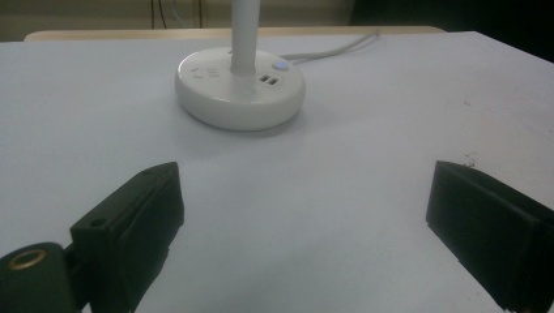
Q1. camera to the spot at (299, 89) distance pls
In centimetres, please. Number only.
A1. 25.0

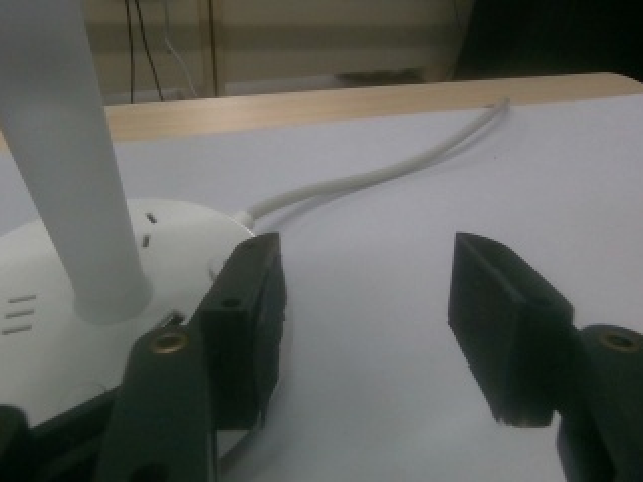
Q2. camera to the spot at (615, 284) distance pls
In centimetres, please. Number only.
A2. 21.5

